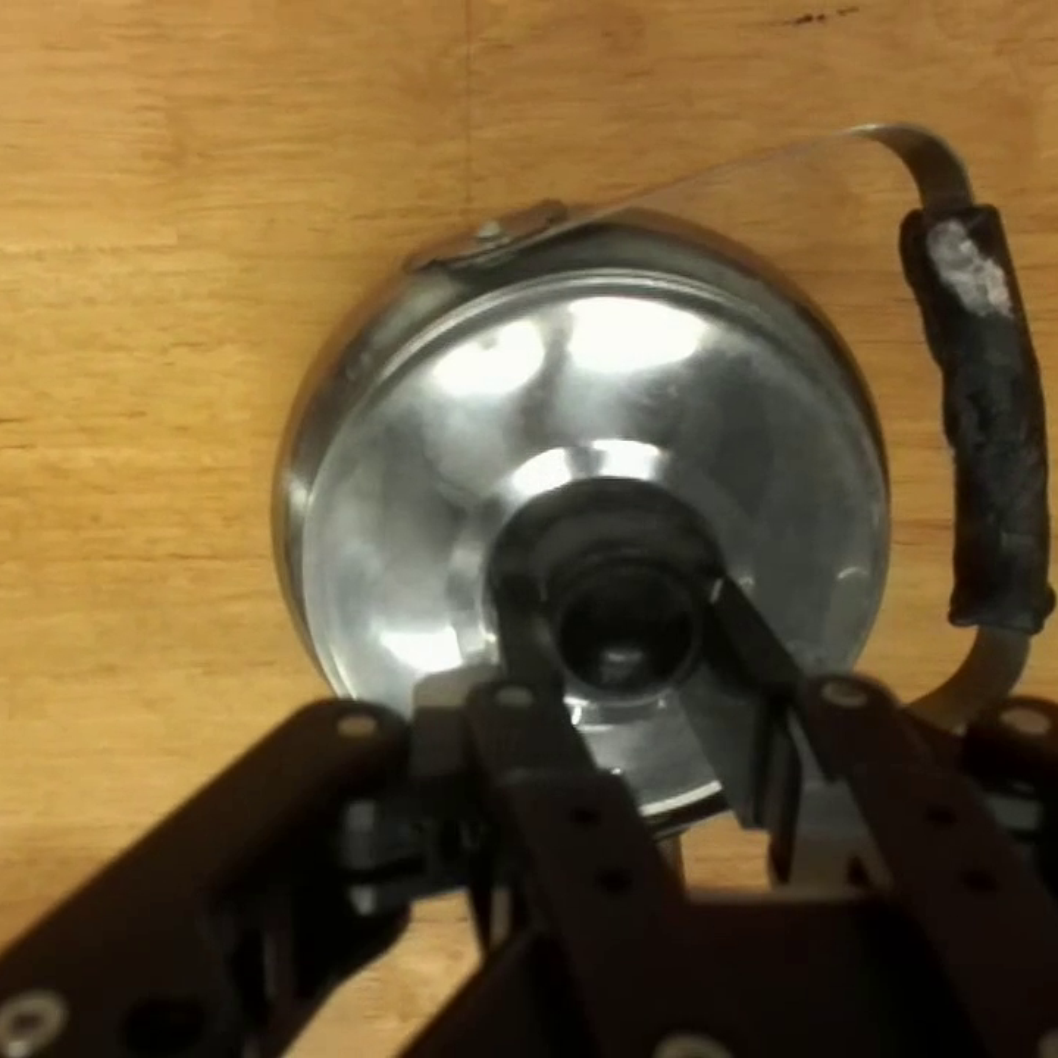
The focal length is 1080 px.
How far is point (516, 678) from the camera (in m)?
0.13
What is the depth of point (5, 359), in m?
0.25
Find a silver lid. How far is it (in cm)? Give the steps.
Location: (598, 357)
Opposite edges: (278, 489), (875, 432)
Apparent size = sqrt((875 - 278)**2 + (489 - 432)**2) = 600 px
Real size ~ 9.9 cm
Distance from the camera = focal length * real size / apparent size = 1080 * 9.9 / 600 = 17.8 cm
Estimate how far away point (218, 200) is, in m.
0.23
